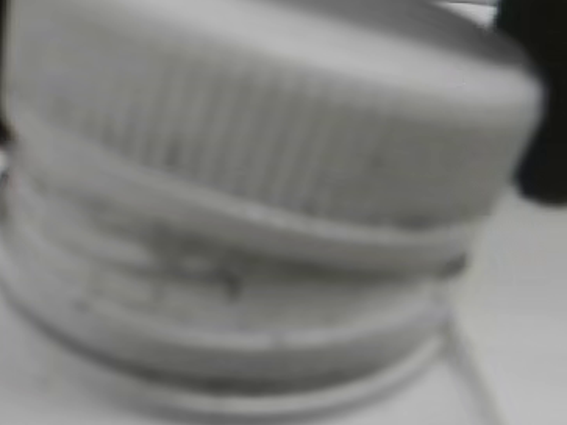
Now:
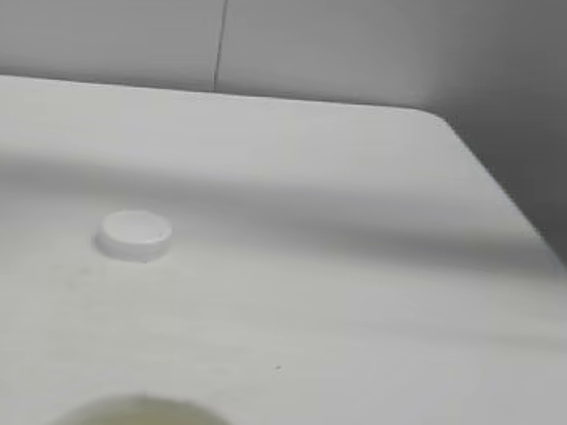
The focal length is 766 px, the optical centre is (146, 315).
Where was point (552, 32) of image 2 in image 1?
out of view
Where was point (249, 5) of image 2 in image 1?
out of view
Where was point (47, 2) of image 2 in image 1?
out of view
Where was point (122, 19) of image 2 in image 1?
out of view
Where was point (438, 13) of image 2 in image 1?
out of view
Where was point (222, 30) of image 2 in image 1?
out of view
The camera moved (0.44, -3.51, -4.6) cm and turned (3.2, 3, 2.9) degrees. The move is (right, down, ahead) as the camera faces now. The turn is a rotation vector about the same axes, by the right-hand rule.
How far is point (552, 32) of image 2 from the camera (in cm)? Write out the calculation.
Same point in image 1: out of view, so can't triangulate
Depth: about 61.3 cm
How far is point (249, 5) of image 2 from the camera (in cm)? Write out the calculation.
Same point in image 1: out of view, so can't triangulate
Depth: about 63.0 cm
